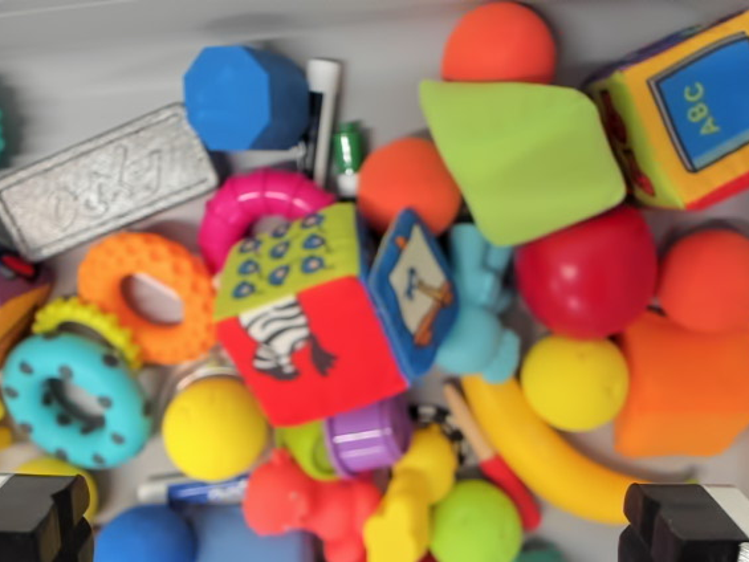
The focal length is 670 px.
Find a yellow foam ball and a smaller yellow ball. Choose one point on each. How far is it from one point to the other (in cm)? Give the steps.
Yellow foam ball: at (215, 424), depth ~ 38.9 cm
Smaller yellow ball: at (574, 381), depth ~ 40.1 cm
Offset in the image plane ~ 21.3 cm
Depth offset = 40.1 - 38.9 = 1.2 cm
Straight-line distance = sqrt(offset in the image plane**2 + depth offset**2) = sqrt(21.3**2 + 1.2**2) = 21.3 cm
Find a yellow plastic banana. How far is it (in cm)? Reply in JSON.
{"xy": [577, 484], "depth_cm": 43.5}
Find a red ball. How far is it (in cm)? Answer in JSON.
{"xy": [586, 277], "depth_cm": 36.6}
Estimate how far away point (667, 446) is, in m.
0.430
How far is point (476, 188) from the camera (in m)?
0.330
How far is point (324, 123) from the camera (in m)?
0.390
